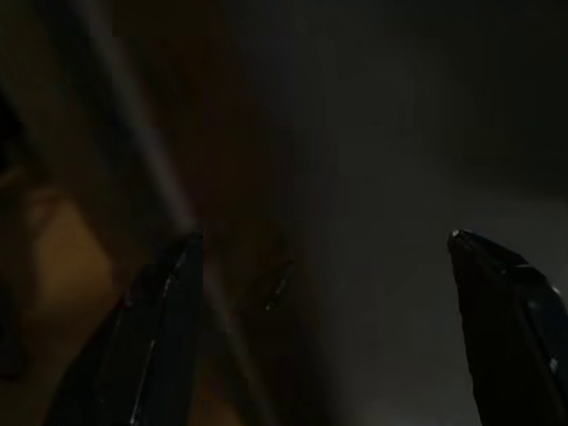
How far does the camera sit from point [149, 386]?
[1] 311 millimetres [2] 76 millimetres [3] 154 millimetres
[2] 76 millimetres
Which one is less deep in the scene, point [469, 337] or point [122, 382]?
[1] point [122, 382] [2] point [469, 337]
[1] point [122, 382]
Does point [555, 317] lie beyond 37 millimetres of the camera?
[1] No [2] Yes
[2] Yes
